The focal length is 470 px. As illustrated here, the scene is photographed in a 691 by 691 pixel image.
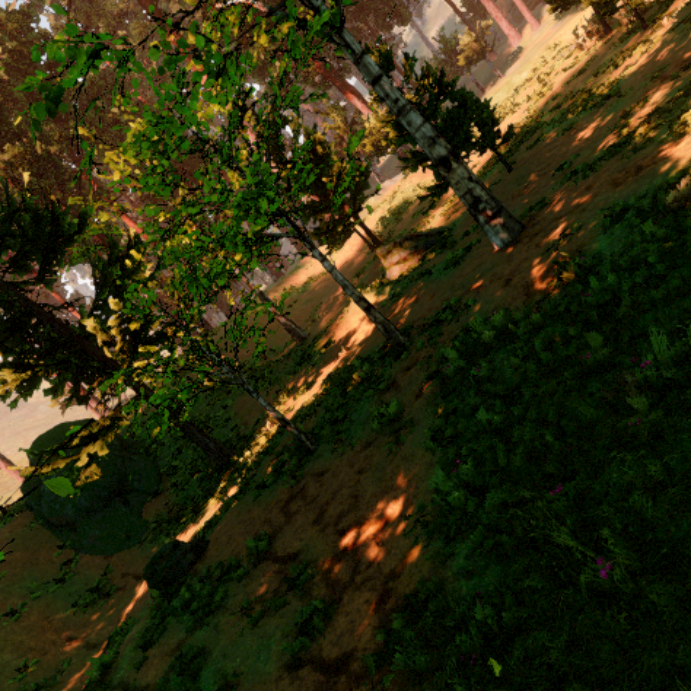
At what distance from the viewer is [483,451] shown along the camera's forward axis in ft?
19.5

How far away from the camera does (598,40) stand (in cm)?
2387

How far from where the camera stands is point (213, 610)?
7685mm

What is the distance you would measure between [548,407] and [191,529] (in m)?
11.8

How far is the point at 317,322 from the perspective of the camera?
82.9 ft

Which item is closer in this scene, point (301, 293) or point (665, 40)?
point (665, 40)

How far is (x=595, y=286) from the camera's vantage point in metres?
6.55

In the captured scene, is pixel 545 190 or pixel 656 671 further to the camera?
pixel 545 190

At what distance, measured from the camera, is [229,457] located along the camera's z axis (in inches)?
640

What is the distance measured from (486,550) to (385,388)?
5.92 meters

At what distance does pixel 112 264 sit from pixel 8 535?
10365 mm

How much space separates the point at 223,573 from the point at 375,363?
19.6ft

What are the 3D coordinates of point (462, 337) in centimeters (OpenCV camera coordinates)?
(228, -12, 902)

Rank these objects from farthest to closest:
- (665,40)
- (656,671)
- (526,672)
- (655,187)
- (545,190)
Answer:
(665,40) > (545,190) > (655,187) > (526,672) > (656,671)

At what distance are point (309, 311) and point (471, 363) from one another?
76.2 ft

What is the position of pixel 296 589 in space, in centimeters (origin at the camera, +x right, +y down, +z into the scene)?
(-74, 374, 688)

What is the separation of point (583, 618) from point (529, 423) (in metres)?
2.71

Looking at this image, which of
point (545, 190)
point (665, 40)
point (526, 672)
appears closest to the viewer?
point (526, 672)

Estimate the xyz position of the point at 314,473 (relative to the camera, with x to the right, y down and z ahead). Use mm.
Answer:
(-668, 2771, 9872)

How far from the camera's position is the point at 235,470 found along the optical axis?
48.8 feet

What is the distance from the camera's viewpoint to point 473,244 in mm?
13761

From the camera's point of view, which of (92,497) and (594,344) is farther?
(92,497)

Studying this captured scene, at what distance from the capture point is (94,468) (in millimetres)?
12759
